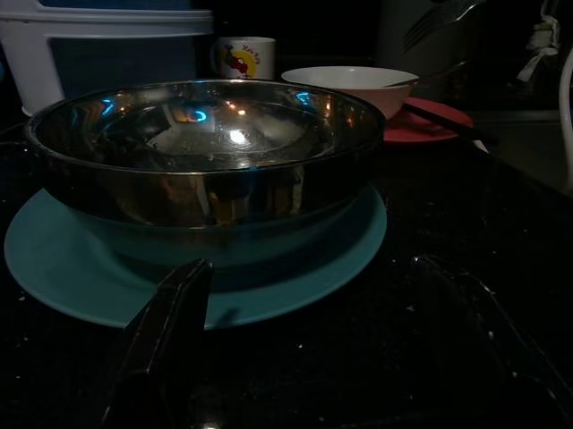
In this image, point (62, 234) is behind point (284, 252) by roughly 3.6 cm.
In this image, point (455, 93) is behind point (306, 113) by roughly 34.6 cm.
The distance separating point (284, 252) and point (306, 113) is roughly 11.1 cm.
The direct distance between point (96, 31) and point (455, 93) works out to 50.9 cm.
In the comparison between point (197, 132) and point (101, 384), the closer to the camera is point (101, 384).
